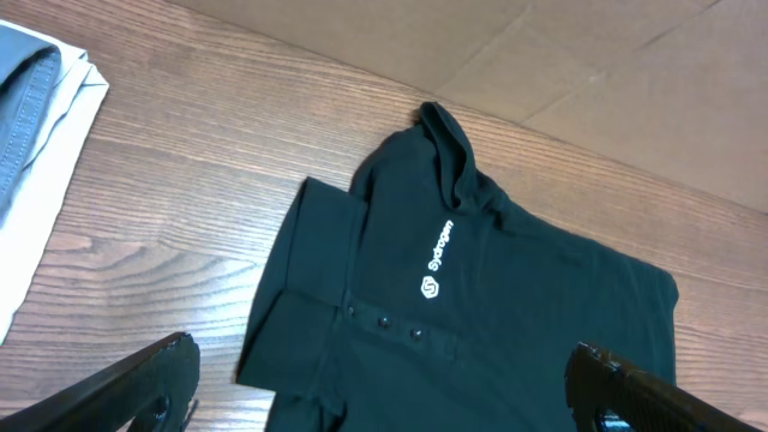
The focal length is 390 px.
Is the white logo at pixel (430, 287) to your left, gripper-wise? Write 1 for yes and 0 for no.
0
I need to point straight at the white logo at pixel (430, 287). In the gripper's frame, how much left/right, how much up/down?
right: 50 mm, down: 190 mm
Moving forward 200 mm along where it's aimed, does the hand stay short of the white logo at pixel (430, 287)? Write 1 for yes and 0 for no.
1
